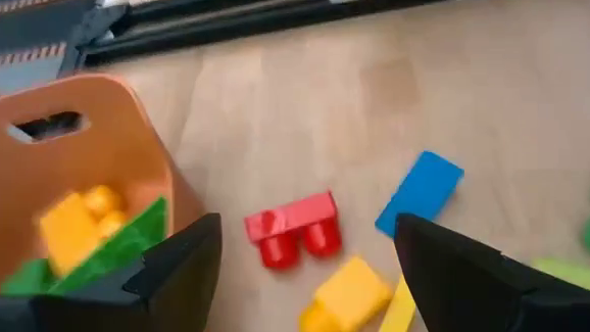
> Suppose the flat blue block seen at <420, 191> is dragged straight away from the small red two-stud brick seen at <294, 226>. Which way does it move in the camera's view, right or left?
right
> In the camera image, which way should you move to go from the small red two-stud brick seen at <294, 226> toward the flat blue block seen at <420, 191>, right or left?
right
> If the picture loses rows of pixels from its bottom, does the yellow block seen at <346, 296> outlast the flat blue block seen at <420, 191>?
no
